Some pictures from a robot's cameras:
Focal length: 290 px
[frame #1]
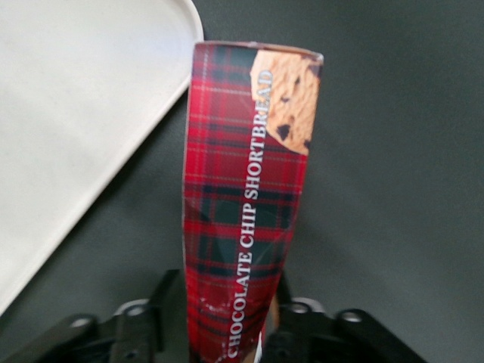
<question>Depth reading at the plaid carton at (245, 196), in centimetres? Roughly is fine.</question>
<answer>10</answer>
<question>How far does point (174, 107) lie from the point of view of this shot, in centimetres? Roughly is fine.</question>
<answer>16</answer>
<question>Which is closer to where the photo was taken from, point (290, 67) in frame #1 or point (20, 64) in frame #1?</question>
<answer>point (290, 67) in frame #1</answer>
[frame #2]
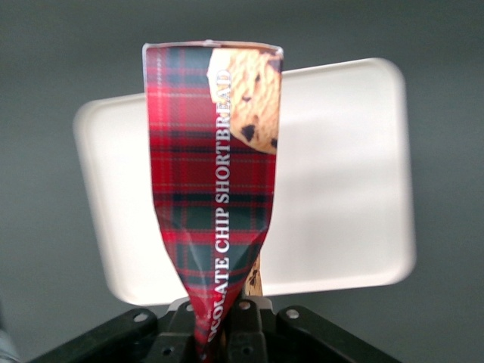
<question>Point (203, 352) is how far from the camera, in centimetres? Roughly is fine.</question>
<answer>10</answer>
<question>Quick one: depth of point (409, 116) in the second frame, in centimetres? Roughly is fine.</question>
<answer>32</answer>
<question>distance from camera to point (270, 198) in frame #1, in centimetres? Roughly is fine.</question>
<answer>10</answer>
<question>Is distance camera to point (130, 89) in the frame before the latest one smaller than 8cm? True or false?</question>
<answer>false</answer>
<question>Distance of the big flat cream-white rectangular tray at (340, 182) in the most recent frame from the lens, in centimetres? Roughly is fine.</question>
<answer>34</answer>
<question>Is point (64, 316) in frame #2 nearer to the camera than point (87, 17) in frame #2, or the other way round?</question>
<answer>point (87, 17) in frame #2</answer>
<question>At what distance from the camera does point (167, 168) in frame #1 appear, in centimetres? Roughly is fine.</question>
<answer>17</answer>
